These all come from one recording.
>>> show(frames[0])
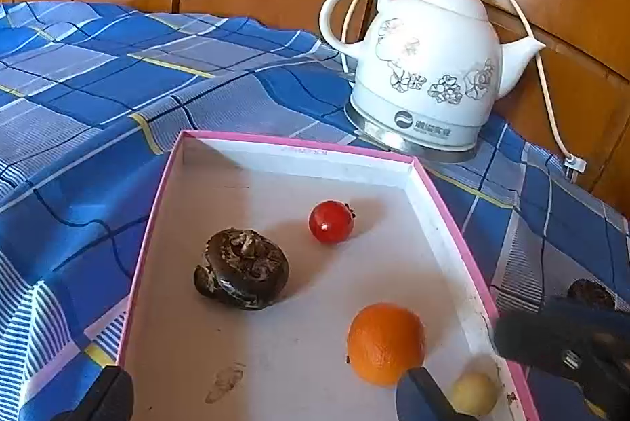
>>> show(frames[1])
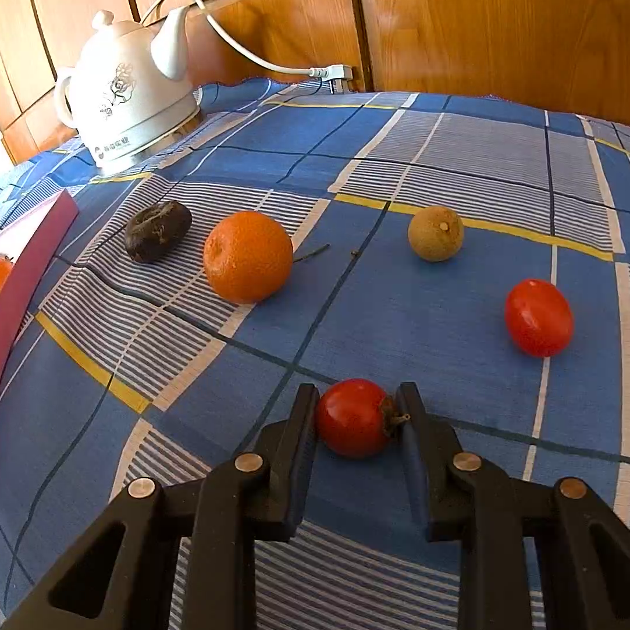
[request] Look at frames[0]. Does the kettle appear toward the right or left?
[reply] right
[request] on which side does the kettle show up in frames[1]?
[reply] left
